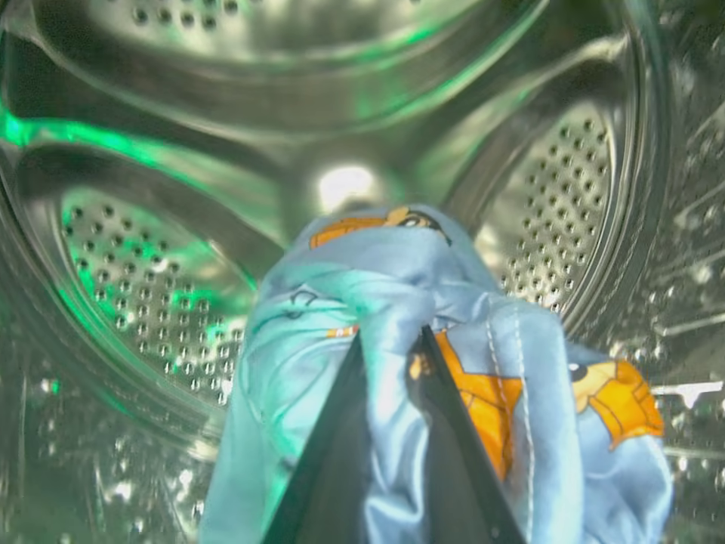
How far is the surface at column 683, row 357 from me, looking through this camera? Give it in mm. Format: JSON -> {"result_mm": 239}
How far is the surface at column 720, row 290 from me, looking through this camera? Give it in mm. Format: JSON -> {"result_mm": 220}
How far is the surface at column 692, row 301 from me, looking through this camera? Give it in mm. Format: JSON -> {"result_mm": 239}
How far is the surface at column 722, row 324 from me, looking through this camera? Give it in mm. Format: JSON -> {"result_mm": 217}
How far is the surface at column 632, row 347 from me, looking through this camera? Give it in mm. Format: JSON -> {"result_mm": 282}
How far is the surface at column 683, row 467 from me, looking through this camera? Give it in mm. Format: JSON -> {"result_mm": 213}
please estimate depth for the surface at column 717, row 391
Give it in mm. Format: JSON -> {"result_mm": 210}
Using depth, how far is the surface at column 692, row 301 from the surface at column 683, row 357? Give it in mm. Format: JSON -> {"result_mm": 41}
